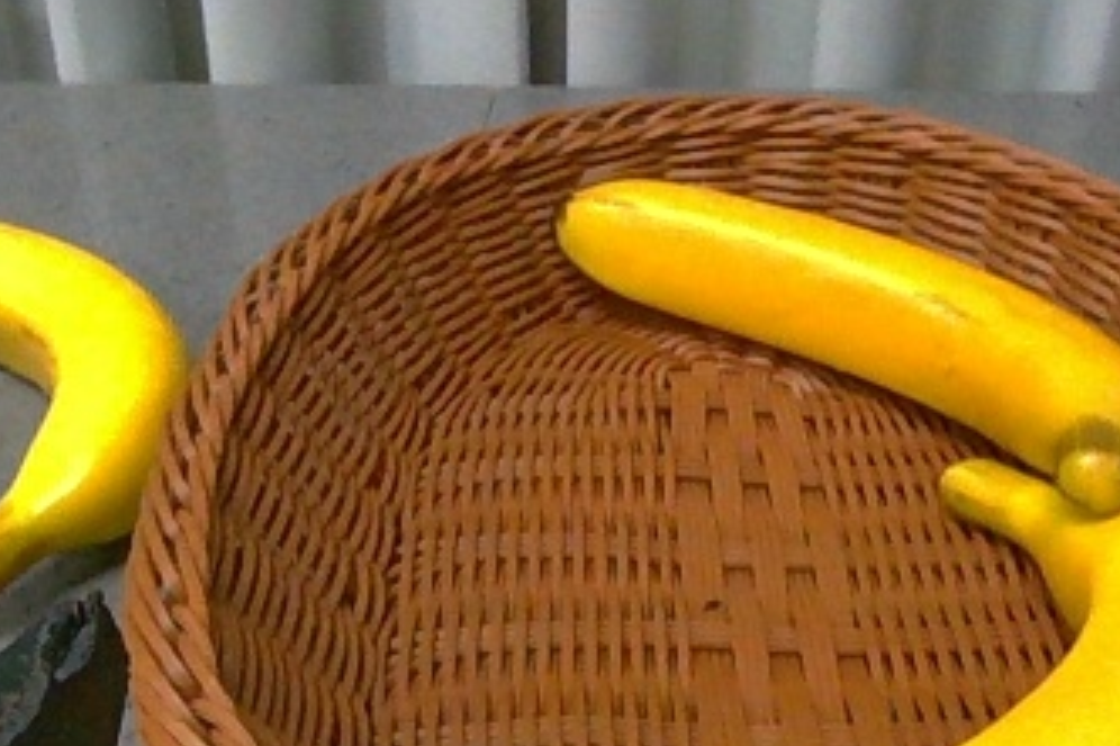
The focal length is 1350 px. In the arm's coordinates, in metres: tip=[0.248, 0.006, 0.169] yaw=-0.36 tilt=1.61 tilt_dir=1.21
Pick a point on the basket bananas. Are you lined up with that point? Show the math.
Basket bananas: pixel (851, 305)
Spot straight below the gripper: below the picture
Error right in the picture ~ 0.080 m
Error up in the picture ~ 0.246 m
Picture right, in the arm's axes = (cos(yaw), sin(yaw)) = (cos(-0.36), sin(-0.36)) = (0.936, -0.352)
Picture up, in the arm's axes = (-sin(yaw), cos(yaw)) = (0.352, 0.936)
Move = error right * picture right + error up * picture up = 0.080 * (0.936, -0.352) + 0.246 * (0.352, 0.936) = (0.161, 0.202) m
Target = tip + move = (0.248, 0.006) + (0.161, 0.202) = (0.409, 0.208) m
Distance to move = sqrt(0.161**2 + 0.202**2) = 0.258 m
Lined up (within 0.02 m)? 0.258 >= 0.02, so no
